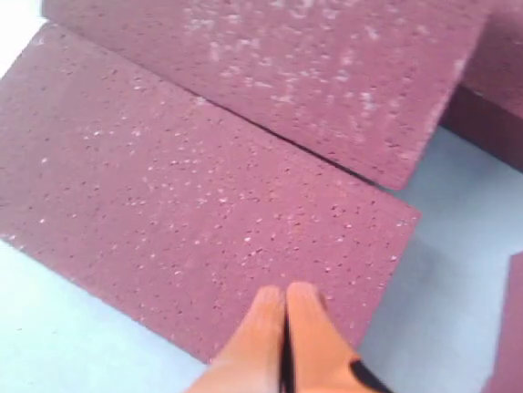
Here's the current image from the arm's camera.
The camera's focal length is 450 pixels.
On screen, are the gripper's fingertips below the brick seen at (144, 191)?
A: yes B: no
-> A: yes
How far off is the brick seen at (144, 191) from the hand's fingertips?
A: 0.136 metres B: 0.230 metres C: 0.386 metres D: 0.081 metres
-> A: 0.136 metres
